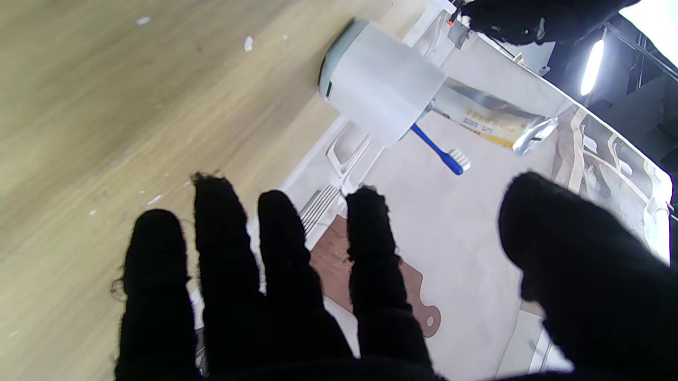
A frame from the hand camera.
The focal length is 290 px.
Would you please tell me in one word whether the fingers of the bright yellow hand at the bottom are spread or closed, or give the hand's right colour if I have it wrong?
Black
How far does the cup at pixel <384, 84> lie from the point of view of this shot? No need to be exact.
Approximately 30 centimetres.
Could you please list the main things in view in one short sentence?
A black gripper hand, a white holder with a tube and a toothbrush, a fork, a brown board and a wooden surface are in view.
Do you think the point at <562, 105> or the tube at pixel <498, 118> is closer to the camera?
The tube at pixel <498, 118>.
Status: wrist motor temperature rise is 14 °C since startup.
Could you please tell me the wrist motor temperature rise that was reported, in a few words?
14 °C since startup
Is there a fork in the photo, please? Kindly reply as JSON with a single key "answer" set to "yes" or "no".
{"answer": "yes"}
